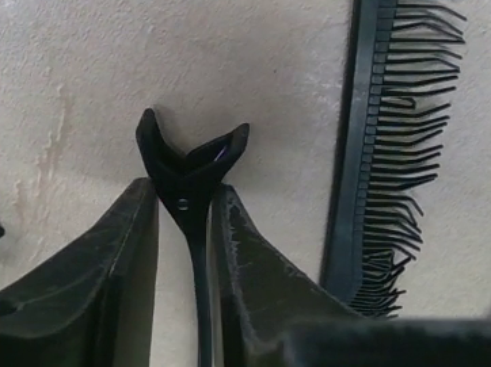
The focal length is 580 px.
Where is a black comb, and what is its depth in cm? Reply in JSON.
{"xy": [404, 42], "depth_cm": 13.2}
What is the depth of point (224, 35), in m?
0.135
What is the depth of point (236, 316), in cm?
7.1
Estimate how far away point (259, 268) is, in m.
0.089
